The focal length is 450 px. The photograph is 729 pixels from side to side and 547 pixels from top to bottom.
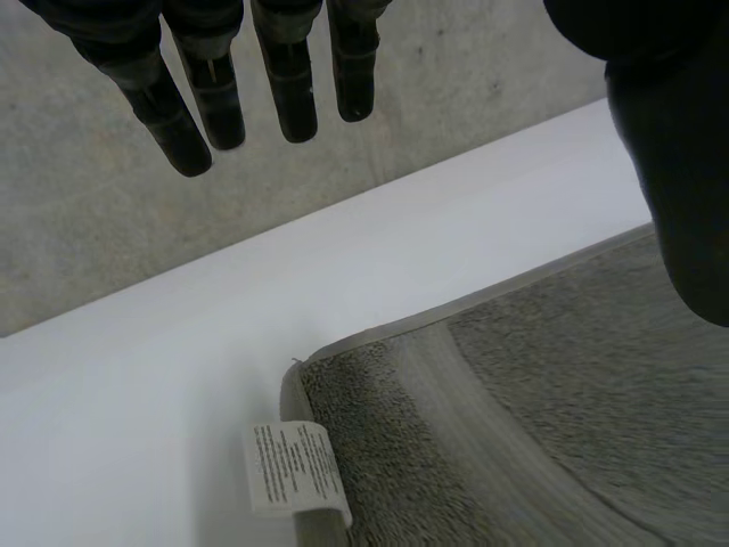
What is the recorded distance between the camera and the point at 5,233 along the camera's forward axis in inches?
18.92

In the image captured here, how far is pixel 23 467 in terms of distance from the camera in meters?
0.28

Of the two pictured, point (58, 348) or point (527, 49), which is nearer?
point (58, 348)

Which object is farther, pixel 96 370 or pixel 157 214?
pixel 157 214

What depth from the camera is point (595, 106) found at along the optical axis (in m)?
0.71

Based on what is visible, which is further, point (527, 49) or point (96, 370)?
point (527, 49)

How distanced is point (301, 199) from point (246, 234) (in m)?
0.09

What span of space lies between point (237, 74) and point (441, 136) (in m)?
0.29

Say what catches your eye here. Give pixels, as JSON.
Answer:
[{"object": "white care label", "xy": [295, 467]}]

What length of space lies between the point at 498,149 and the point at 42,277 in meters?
0.61

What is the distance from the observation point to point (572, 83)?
2.347 ft

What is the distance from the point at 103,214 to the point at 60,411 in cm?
26.7

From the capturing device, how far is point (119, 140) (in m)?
0.49

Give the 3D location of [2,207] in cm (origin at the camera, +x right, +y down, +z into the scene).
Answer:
(-38.7, -7.4, 47.2)

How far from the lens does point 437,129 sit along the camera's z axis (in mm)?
647

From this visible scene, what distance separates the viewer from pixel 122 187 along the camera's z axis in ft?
1.68

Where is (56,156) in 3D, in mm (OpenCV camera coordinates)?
(-333, -130, 476)

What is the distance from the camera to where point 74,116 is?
47.1cm
